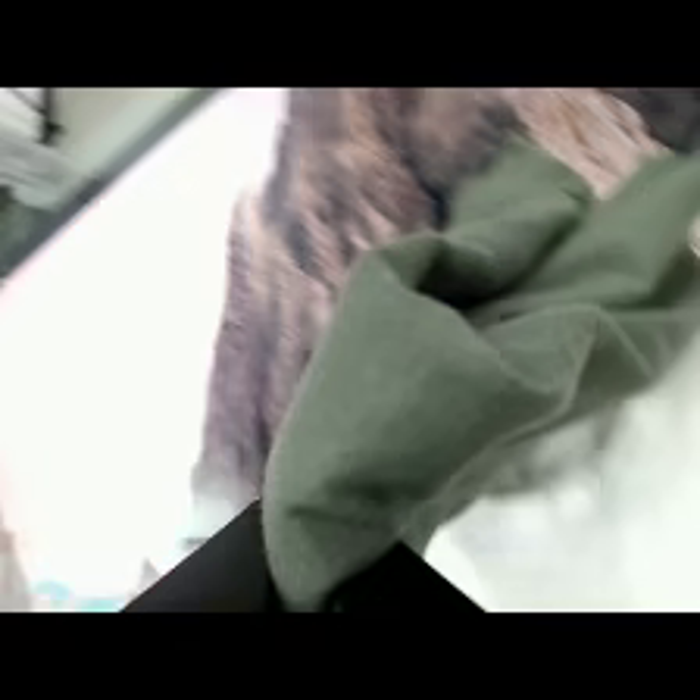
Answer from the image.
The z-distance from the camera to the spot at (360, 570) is 5.5 in.
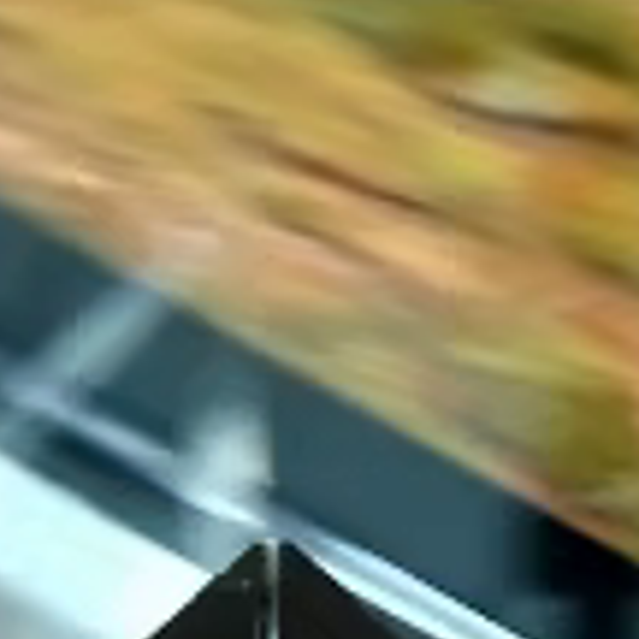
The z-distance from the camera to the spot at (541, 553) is 16.5 in.
